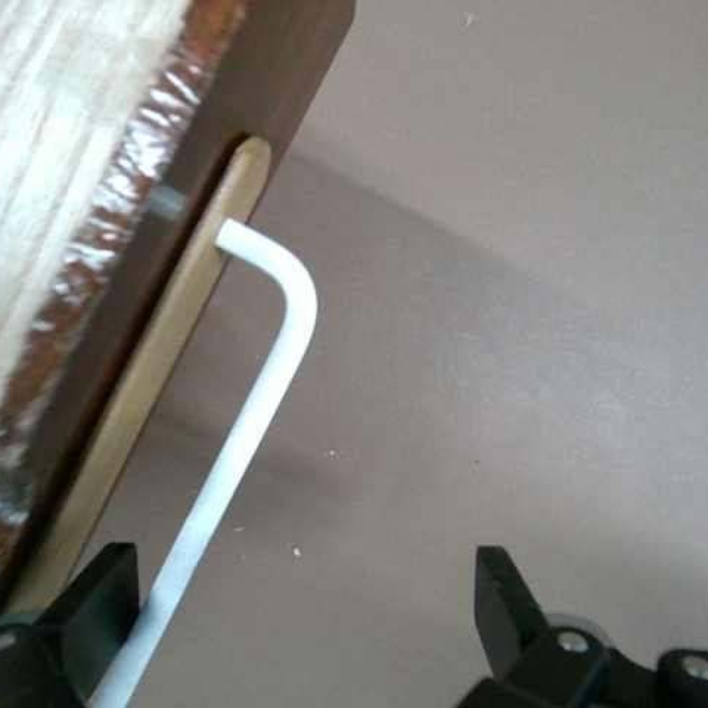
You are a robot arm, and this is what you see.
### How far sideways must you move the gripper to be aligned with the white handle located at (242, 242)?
Left: 13 mm.

